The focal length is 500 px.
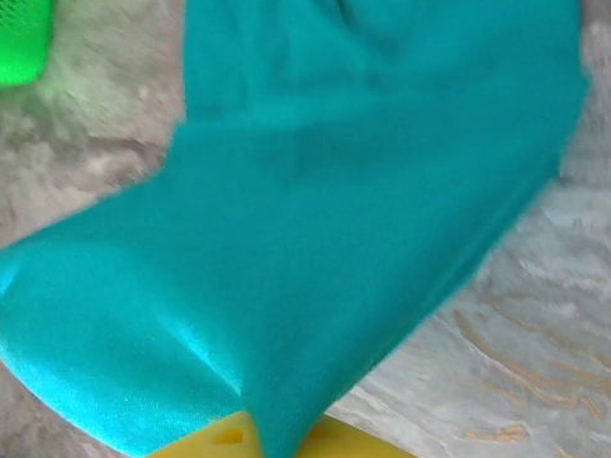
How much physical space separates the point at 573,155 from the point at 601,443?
10.2 cm

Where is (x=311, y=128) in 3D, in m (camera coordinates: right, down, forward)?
(0.002, -0.048, 0.242)

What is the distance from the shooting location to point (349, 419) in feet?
0.782

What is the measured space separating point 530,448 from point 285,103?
0.187 metres

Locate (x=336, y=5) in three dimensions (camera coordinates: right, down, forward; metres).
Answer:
(0.015, -0.110, 0.250)

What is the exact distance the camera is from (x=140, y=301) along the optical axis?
17.2cm

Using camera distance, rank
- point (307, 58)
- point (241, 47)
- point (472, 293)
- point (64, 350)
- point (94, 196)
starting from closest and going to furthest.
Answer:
point (64, 350)
point (472, 293)
point (307, 58)
point (241, 47)
point (94, 196)

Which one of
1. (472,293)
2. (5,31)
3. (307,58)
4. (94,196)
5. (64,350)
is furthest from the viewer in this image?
(5,31)

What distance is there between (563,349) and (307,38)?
18.2 cm

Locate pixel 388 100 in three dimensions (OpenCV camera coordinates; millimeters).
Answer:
(36, -56, 224)

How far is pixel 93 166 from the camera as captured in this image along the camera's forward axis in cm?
41.6

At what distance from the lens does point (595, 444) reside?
0.579 ft

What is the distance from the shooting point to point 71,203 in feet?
1.434

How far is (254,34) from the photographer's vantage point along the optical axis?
283mm

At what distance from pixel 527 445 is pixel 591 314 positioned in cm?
5.5

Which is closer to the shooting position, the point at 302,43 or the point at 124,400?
the point at 124,400

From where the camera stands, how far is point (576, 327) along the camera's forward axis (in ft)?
0.603

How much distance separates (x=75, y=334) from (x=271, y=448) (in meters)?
0.133

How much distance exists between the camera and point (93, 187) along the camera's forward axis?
0.413 m

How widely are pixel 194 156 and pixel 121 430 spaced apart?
0.167 meters

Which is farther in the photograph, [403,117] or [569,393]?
[403,117]

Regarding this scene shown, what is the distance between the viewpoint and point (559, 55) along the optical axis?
0.633 feet

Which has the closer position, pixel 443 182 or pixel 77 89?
pixel 443 182
